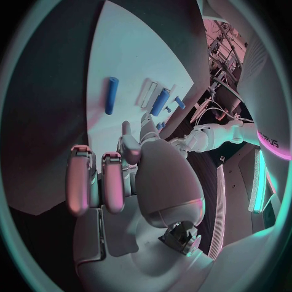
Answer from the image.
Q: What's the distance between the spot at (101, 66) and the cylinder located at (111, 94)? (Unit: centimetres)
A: My estimate is 3.6 cm.
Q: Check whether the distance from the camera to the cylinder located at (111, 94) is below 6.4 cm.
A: No
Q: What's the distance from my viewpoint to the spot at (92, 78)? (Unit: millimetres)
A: It's 78 mm away.
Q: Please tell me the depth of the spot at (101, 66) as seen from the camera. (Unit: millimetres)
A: Its depth is about 76 mm.
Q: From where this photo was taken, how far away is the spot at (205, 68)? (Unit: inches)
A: Somewhere near 10.2 in.
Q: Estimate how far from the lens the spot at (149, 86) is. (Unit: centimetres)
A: Approximately 14.7 cm.
